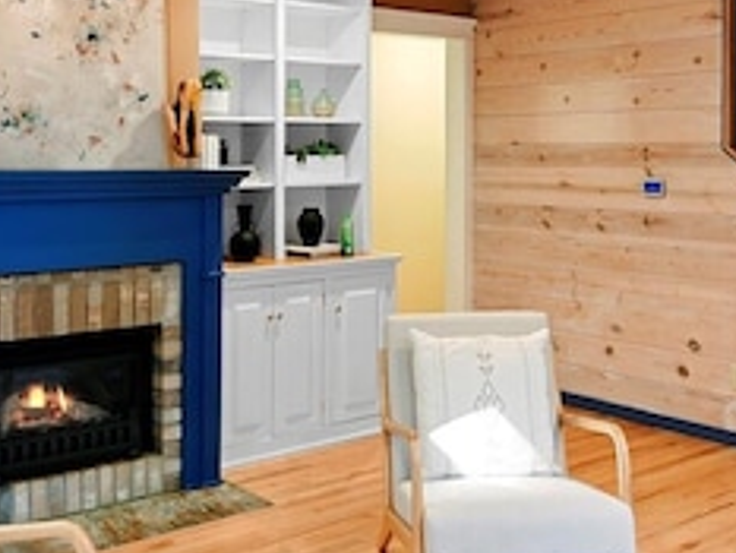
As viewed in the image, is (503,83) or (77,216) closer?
(77,216)

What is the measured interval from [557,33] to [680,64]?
859 millimetres

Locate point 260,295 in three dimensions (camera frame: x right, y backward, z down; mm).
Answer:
(-506, -5112, 89)

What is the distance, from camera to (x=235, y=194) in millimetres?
5539

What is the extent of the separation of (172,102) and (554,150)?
248 centimetres

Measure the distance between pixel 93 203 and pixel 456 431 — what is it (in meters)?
1.77

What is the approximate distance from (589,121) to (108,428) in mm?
3165

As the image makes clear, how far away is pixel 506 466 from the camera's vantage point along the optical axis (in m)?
3.54

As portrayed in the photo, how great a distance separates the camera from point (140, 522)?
4.27 meters

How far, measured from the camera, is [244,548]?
13.1 ft

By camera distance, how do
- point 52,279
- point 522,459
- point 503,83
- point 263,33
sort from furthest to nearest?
point 503,83 → point 263,33 → point 52,279 → point 522,459

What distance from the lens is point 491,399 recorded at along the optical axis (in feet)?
11.8

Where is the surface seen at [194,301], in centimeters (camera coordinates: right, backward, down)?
(-75, -471, 11)

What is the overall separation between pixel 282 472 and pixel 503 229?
7.82ft

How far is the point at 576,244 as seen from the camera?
6.23 m

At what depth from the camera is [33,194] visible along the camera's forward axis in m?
4.14

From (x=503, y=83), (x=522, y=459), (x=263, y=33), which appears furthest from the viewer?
(x=503, y=83)

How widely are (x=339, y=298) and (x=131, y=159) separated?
133 cm

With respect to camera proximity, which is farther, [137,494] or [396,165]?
[396,165]

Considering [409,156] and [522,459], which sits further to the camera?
[409,156]

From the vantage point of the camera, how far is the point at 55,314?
14.1ft

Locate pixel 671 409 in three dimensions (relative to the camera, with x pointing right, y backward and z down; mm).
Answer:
(1574, -5786, 692)

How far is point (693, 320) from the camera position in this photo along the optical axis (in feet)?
18.6
